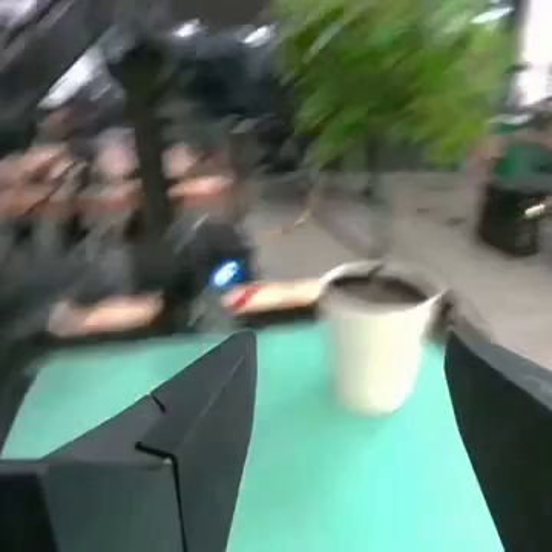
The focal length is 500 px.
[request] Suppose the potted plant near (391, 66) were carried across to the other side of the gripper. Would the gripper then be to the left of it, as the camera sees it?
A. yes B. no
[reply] B
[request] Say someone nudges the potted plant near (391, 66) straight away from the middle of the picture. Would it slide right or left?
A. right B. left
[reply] A
